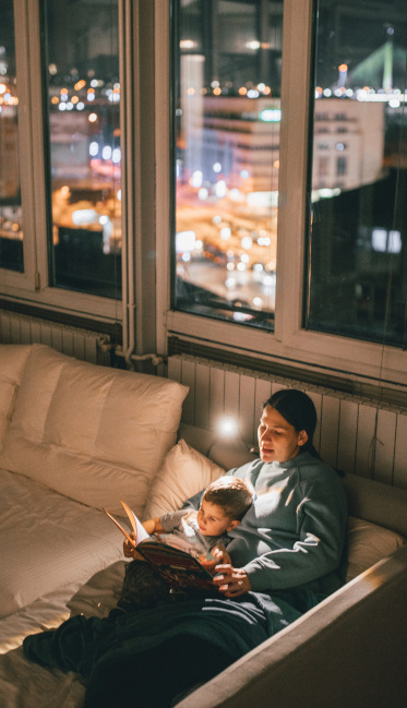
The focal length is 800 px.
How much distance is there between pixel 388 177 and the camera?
104 inches

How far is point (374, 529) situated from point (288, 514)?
0.26 m

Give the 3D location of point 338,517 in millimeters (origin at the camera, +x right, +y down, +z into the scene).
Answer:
(372, 449, 2223)

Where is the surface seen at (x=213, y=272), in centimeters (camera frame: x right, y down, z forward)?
(4, -35, 338)

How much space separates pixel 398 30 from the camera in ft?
8.40

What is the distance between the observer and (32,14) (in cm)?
370

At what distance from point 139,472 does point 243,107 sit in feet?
4.83

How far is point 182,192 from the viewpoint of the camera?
3358 mm

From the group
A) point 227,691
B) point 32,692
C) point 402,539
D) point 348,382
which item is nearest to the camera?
point 227,691

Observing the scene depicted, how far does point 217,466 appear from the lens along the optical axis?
2710 millimetres

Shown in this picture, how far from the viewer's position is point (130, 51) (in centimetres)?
318

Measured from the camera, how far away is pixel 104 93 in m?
3.63

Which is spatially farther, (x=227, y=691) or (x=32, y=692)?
(x=32, y=692)

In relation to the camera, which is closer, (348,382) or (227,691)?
(227,691)

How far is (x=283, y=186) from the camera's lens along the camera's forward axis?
2881mm

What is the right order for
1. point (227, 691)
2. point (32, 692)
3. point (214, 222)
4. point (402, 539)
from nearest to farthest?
point (227, 691)
point (32, 692)
point (402, 539)
point (214, 222)

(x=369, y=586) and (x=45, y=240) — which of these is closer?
(x=369, y=586)

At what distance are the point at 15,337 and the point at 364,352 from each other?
196 cm

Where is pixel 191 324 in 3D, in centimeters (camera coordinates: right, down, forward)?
(-5, -12, 331)

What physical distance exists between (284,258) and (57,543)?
4.18 feet

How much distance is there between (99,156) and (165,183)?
0.54 meters

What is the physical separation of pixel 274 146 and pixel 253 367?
33.0 inches

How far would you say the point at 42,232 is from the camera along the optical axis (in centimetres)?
394
